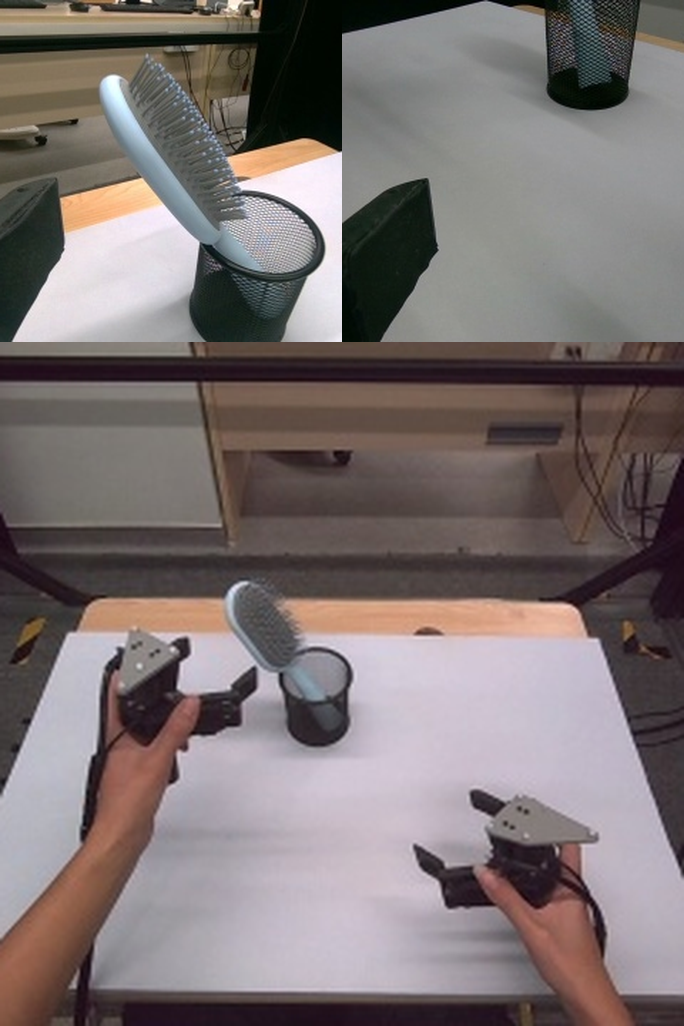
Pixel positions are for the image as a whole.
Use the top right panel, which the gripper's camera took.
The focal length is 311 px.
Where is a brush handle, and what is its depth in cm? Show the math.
Pixel: (587, 43)
Opposite edges: (575, 44), (601, 41)
Size in the image = sqrt((601 - 575)^2 + (44 - 41)^2) = 26 px
True size ≈ 2.1 cm
Distance from the camera = focal length * true size / size in the image = 311 * 2.1 / 26 = 25.1 cm
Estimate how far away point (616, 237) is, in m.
0.180
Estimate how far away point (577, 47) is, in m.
0.255
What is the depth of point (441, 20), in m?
0.517
